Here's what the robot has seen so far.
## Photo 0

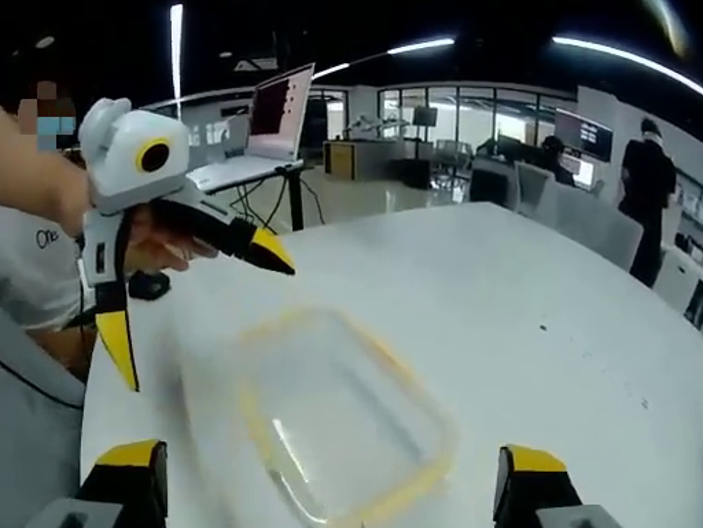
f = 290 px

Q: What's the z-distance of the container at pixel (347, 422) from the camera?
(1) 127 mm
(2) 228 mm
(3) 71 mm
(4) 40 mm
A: (2)
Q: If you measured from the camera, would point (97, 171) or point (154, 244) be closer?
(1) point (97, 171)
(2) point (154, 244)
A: (1)
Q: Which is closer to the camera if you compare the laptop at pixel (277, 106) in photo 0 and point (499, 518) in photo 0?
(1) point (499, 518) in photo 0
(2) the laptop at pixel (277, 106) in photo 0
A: (1)
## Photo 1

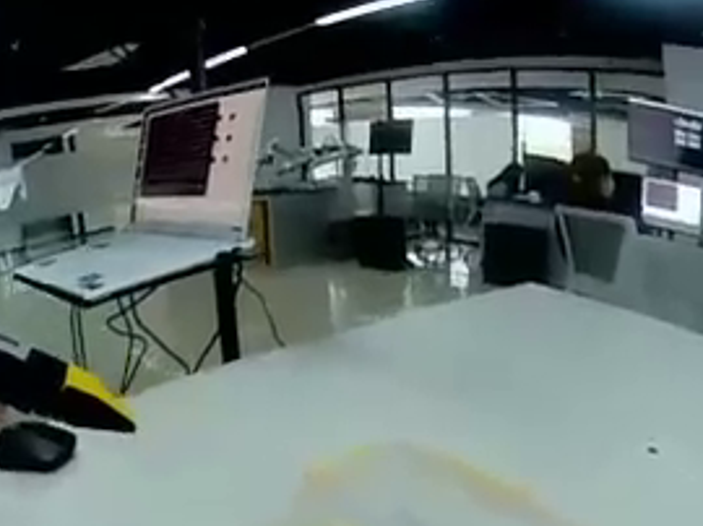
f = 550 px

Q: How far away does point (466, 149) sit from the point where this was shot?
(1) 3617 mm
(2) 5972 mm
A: (2)
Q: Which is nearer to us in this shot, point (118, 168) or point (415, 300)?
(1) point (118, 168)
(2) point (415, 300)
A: (2)
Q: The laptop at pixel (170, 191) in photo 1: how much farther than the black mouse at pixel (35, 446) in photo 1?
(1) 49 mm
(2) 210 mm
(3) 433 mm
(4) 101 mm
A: (3)
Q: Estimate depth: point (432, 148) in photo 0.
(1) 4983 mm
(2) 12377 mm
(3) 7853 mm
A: (1)
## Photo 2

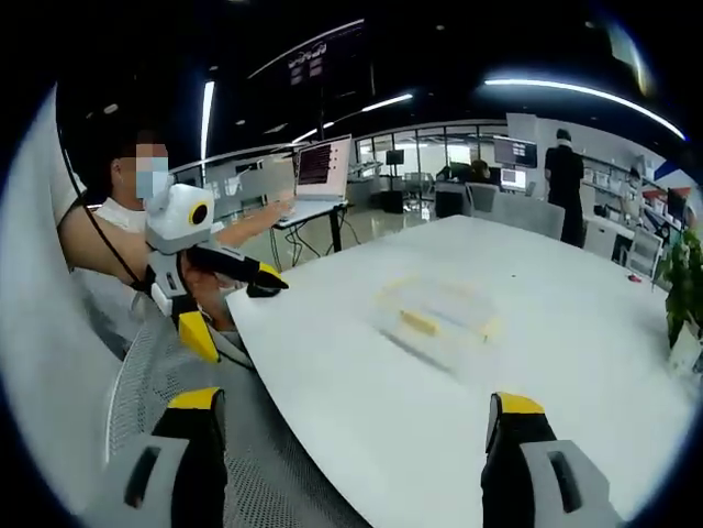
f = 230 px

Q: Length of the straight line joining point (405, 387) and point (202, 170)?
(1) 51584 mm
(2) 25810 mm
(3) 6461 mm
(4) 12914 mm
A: (3)
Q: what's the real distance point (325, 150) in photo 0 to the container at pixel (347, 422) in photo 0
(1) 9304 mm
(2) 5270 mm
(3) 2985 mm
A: (2)
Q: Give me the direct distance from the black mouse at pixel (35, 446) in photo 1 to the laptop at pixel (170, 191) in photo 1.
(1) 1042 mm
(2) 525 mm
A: (2)
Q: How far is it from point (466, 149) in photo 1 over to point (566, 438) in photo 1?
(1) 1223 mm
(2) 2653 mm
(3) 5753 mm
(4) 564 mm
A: (3)
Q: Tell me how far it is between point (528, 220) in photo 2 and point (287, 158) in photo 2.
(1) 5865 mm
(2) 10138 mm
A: (1)
